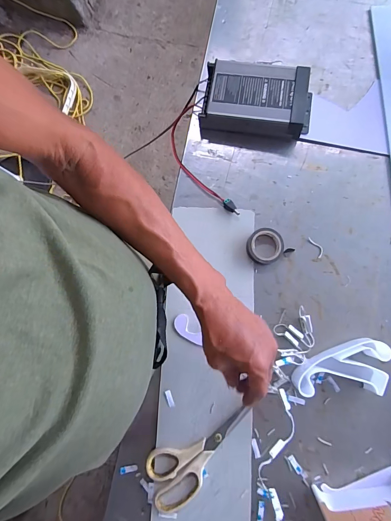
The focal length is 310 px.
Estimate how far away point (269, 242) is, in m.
0.490
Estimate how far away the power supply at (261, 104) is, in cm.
53.8
